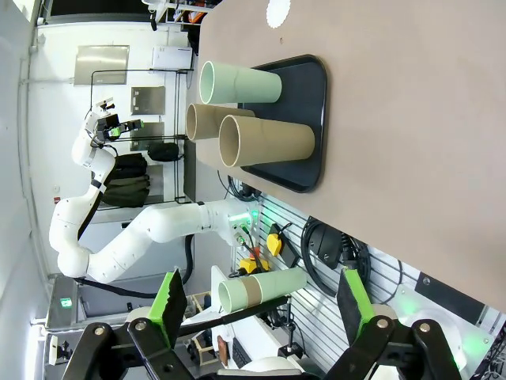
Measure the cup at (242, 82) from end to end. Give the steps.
True span ≈ 17.2 cm
Endpoints: (199, 82), (281, 82)
Apparent span = 281 − 199 = 82 px
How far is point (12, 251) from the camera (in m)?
2.579
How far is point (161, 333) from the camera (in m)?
0.103
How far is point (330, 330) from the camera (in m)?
0.722
